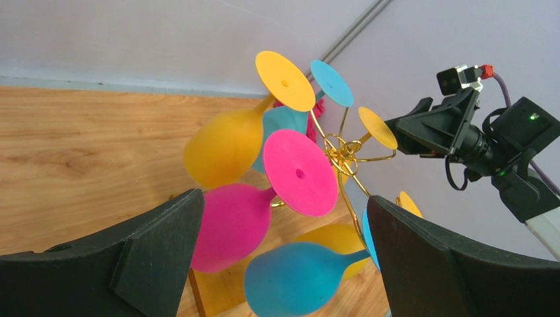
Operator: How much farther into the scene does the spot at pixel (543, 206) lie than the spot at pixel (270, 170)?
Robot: roughly 19.6 cm
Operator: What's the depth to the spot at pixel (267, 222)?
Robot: roughly 27.2 cm
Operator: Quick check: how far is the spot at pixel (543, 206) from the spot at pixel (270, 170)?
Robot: roughly 42.7 cm
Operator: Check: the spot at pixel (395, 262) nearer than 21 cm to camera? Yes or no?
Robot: yes
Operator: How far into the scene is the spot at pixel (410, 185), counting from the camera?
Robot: roughly 85.0 cm
